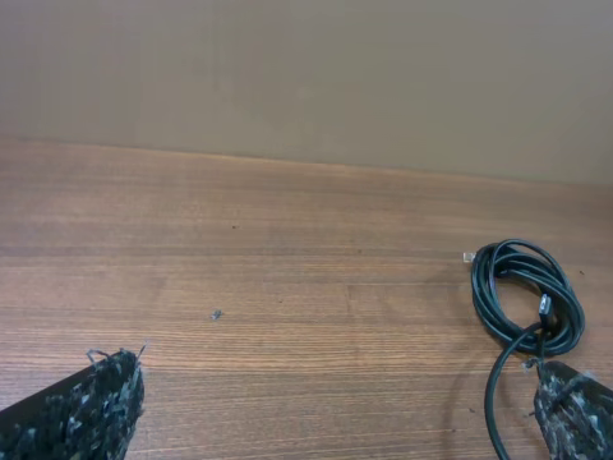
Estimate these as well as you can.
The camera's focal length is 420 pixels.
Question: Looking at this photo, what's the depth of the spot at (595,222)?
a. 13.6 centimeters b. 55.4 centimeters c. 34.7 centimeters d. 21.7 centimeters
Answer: b

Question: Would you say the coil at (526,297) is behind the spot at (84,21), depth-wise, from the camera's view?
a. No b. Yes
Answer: a

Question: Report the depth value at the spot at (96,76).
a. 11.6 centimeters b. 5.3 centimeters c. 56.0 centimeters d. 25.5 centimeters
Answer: c

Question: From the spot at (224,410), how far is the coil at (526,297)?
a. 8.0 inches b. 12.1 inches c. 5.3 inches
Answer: b

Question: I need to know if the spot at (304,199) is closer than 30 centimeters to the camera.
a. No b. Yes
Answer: a

